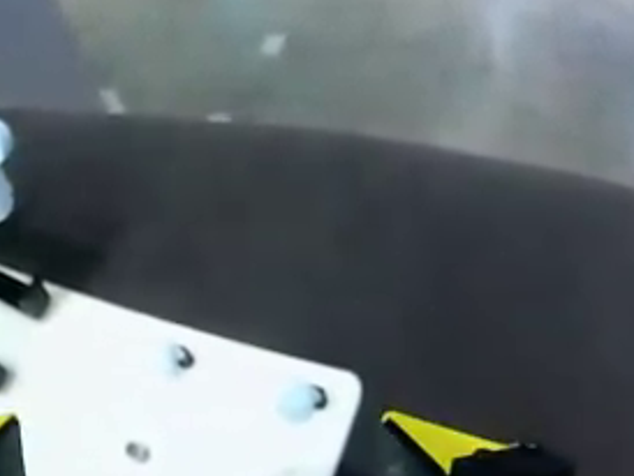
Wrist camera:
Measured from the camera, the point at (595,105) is 138.1 cm away.
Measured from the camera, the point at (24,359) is 27.5 cm away.
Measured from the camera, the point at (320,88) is 159.1 cm away.
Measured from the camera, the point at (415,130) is 141.5 cm away.
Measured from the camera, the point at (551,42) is 160.1 cm away.
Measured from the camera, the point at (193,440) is 23.8 cm away.
